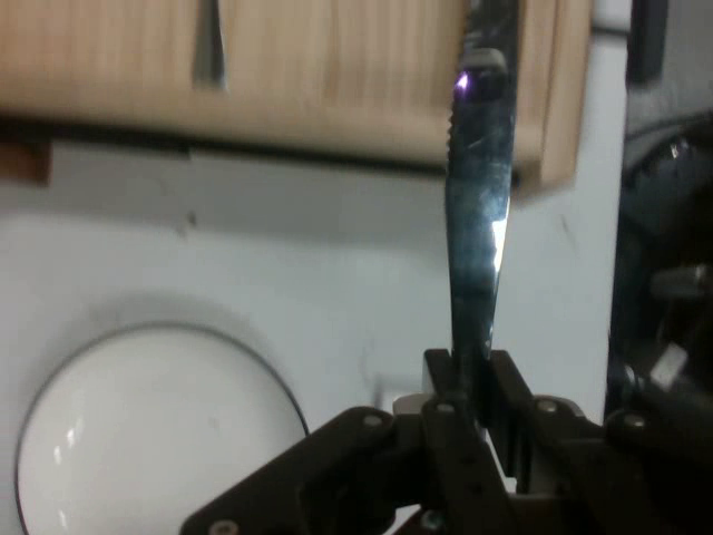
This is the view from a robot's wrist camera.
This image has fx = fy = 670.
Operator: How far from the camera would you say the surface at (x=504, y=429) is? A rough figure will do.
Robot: 0.15 m
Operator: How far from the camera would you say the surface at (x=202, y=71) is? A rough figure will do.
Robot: 0.43 m
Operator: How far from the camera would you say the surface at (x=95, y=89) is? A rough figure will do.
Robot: 0.35 m
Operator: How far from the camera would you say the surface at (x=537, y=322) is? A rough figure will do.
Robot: 0.44 m
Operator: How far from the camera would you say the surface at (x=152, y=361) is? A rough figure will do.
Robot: 0.44 m
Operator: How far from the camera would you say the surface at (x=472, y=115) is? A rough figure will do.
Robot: 0.16 m
